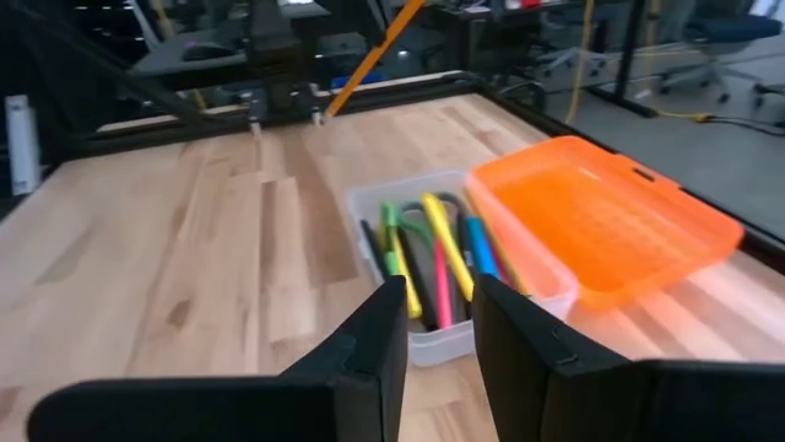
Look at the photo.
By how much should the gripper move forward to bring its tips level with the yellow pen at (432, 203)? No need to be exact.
11 inches in the pointing direction.
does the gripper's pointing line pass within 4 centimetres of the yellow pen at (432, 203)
No
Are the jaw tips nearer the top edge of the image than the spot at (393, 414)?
Yes.
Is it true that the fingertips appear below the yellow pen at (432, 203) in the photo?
Yes.
